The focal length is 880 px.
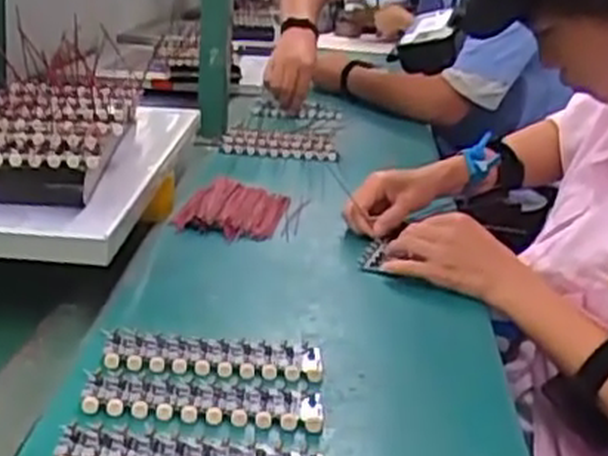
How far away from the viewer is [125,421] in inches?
21.42

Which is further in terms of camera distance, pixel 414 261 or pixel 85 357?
pixel 414 261

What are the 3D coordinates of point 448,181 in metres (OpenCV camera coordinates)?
(0.149, -0.048, 0.922)

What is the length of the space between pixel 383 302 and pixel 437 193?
0.649 feet

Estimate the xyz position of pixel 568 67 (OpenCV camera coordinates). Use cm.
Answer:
(21.0, -12.8, 71.8)

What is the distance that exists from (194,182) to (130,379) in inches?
21.01

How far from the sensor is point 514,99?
1.565 metres

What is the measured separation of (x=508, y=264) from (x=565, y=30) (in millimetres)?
213

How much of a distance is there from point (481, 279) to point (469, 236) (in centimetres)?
4.1

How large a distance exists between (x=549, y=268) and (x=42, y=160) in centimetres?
45.5

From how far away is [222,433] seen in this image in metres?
0.542

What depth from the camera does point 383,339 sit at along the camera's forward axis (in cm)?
69.4

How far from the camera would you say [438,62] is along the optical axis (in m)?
0.737

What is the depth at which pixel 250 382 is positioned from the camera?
0.604m

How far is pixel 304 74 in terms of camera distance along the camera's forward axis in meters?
1.465

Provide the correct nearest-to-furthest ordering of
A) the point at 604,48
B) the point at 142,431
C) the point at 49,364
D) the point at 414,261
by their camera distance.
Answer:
the point at 142,431, the point at 49,364, the point at 604,48, the point at 414,261

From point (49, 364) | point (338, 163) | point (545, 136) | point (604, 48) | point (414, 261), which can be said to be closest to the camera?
point (49, 364)

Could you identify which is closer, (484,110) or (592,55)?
(592,55)

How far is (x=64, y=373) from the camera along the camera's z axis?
1.977ft

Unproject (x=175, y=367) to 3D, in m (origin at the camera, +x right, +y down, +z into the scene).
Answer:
(-0.090, 0.098, 0.612)

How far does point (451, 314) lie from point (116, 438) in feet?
1.102

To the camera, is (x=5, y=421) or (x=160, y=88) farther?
(x=160, y=88)

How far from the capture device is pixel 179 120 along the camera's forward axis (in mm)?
1139
